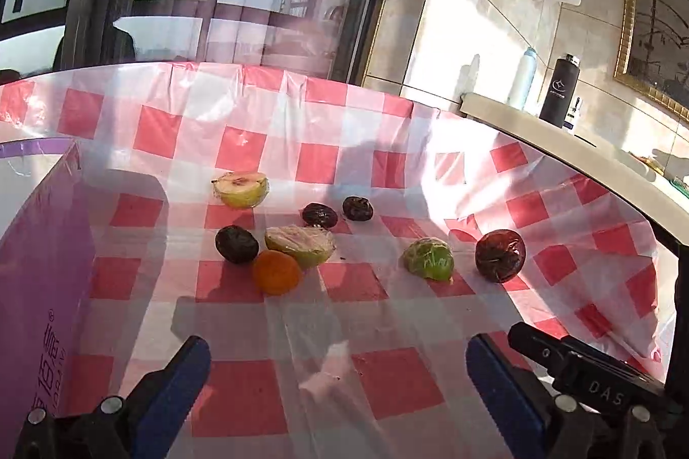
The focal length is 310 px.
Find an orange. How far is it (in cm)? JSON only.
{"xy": [277, 273], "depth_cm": 23.7}
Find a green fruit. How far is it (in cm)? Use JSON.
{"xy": [429, 259], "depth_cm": 31.9}
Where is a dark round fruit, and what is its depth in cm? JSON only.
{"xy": [237, 245], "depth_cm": 26.8}
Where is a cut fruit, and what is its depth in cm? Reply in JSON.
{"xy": [243, 188], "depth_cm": 33.9}
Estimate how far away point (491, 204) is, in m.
0.450
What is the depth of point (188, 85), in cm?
29.8
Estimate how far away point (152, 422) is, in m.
0.062
